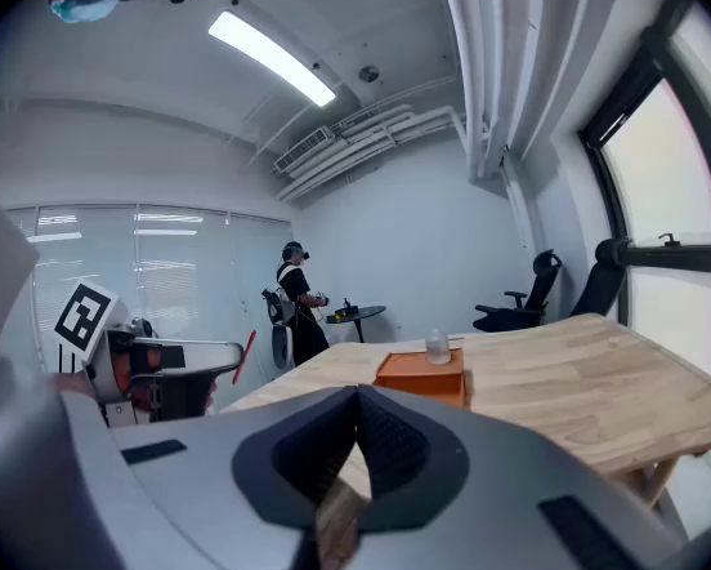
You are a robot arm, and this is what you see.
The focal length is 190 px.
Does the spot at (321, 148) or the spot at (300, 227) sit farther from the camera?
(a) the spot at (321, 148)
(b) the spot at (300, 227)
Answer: (b) the spot at (300, 227)
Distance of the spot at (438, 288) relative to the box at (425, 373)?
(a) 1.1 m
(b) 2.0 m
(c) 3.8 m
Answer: (b) 2.0 m
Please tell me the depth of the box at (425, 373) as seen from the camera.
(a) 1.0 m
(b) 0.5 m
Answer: (b) 0.5 m
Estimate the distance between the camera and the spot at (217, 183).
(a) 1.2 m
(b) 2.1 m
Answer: (b) 2.1 m
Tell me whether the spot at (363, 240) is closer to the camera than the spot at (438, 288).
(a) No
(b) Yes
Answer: (a) No
